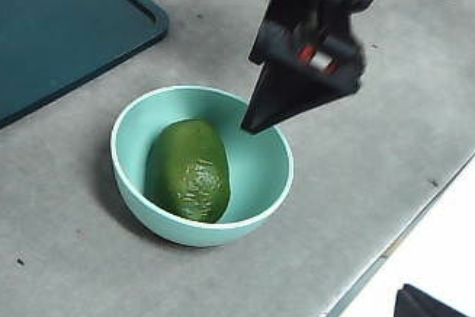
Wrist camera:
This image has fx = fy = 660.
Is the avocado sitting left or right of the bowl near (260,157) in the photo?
left

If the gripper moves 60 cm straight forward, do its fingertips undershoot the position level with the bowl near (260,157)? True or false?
False

